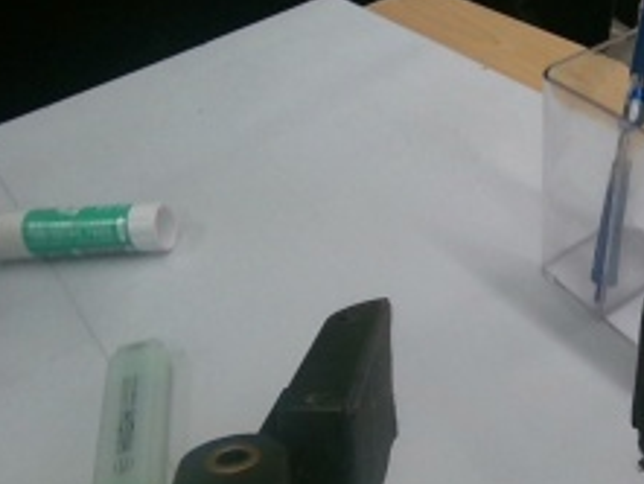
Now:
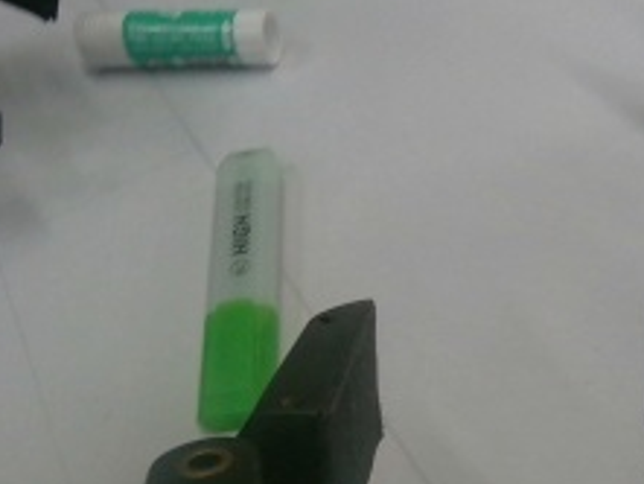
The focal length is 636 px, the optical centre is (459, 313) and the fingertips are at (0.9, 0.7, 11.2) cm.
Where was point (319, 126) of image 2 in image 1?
[209, 309]
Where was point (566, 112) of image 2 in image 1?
[433, 284]
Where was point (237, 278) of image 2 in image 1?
[120, 476]
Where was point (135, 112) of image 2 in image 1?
[33, 303]
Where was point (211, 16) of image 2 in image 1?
[107, 211]
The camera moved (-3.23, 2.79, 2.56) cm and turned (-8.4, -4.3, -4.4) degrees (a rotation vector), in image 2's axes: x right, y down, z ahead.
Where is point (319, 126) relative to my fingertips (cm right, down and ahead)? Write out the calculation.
Same point in image 1: (209, 309)
Lens distortion: small
Without the rotation = (209, 309) rotated by (8.4, 4.3, 4.4) degrees = (264, 199)
Disparity in y = 199 - 126 = 73 px
Pixels from centre = 199 - 313 = -114 px
Depth = (focal length * move down - pixels from centre * move ahead) / disparity = (636 * 2.79 - (-114) * 2.56) / 73 = (1774.44 - (-291.84)) / 73 = 2066.28 / 73 = 28.3 cm
Right of the camera = (x - centre x) * depth / focal length = (319 - 459) * 28.3 / 636 = -6.2 cm
Down from the camera = (y - centre y) * depth / focal length = (126 - 313) * 28.3 / 636 = -8.3 cm
From the fingertips = (right, down, depth) - fingertips = (-6.2, -8.3, 28.3) - (0.9, 0.7, 11.2) = (-7.1, -9.0, 17.1) cm
Would the fingertips close on that exact spot? no
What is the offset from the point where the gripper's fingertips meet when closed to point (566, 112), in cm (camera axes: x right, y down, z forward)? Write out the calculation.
Same point in image 1: (433, 284)
Lens distortion: small
Without the rotation = (433, 284) rotated by (8.4, 4.3, 4.4) degrees = (487, 189)
Disparity in x = 487 - 566 = -79 px
Pixels from centre = 487 - 459 = 28 px
Depth = (focal length * move right - pixels from centre * move ahead) / disparity = (636 * (-3.23) - 28 * 2.56) / (-79) = (-2054.28 - 71.68) / (-79) = -2125.96 / (-79) = 26.9 cm
Right of the camera = (x - centre x) * depth / focal length = (566 - 459) * 26.9 / 636 = 4.5 cm
Down from the camera = (y - centre y) * depth / focal length = (112 - 313) * 26.9 / 636 = -8.5 cm
From the fingertips = (right, down, depth) - fingertips = (4.5, -8.5, 26.9) - (0.9, 0.7, 11.2) = (3.6, -9.2, 15.7) cm
Would the fingertips close on that exact spot? no
